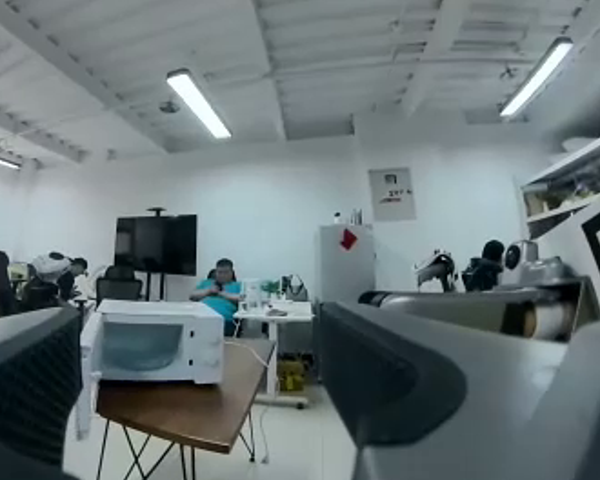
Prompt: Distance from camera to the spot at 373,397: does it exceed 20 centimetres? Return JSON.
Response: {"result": false}

